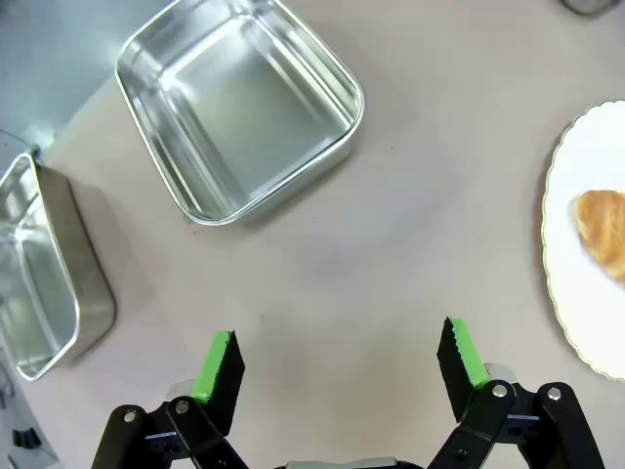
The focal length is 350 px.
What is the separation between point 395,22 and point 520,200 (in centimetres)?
16.9

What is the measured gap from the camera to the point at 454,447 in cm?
6.9

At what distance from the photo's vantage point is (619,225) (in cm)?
17.1

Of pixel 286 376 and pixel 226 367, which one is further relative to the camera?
pixel 286 376

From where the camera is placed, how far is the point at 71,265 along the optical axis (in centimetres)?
22.8

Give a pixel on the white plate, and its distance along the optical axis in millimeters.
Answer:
(576, 323), 193 millimeters

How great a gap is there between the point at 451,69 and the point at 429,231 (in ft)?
0.413

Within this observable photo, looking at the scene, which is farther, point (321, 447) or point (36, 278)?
point (36, 278)

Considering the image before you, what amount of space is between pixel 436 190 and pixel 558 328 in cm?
13.6

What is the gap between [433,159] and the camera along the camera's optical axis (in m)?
0.231

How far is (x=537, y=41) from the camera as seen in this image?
0.726 ft

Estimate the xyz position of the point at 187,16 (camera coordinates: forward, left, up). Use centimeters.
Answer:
(23.3, 10.1, 18.0)

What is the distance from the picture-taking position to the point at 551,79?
218mm

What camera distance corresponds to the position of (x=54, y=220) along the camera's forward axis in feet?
0.755

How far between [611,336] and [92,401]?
0.444 meters

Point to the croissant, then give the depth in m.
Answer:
[601, 234], 0.180 m

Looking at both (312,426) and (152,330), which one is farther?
(152,330)

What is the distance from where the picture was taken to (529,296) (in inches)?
8.33

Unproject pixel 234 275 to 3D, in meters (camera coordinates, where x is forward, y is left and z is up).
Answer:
(0.249, 0.056, -0.025)
